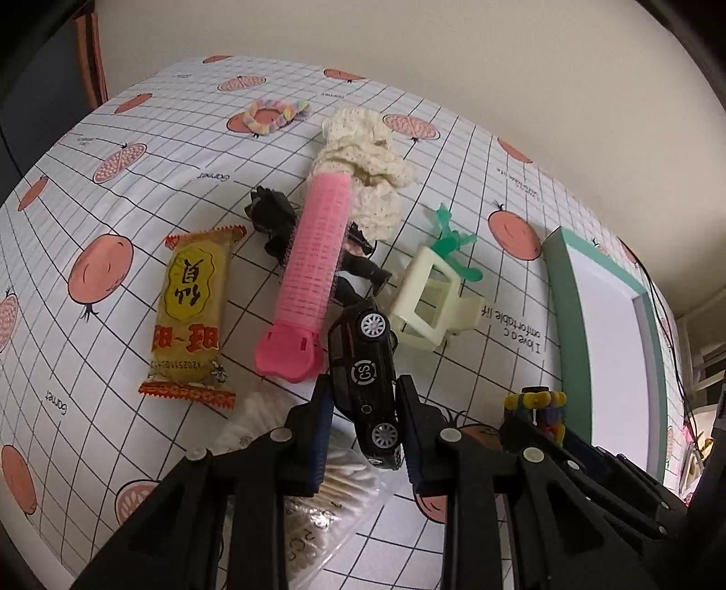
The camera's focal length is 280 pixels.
In relation to the black toy car, is the yellow snack packet right or left in the image?

left

Is the black toy car less wide than 4 centimeters? Reply YES or NO.

YES

